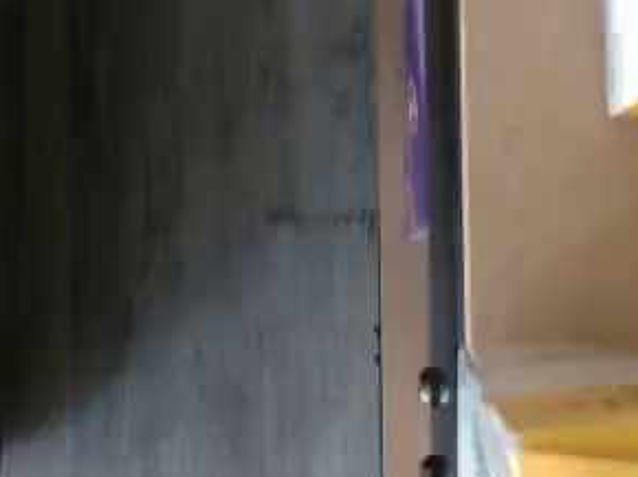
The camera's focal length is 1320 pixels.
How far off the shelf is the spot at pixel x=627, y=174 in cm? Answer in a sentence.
It's 0.0 centimetres up.
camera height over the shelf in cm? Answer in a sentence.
It's 26.4 centimetres up.
